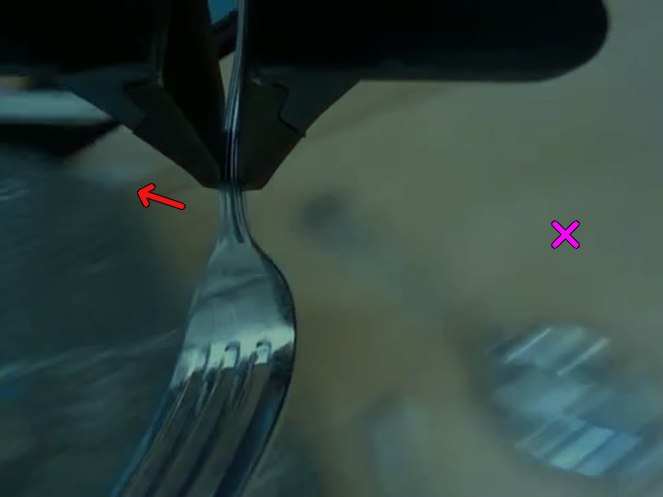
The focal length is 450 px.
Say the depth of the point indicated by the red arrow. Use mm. 374 millimetres
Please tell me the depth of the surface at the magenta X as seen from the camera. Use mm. 177 millimetres
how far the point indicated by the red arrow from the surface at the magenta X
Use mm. 324 millimetres
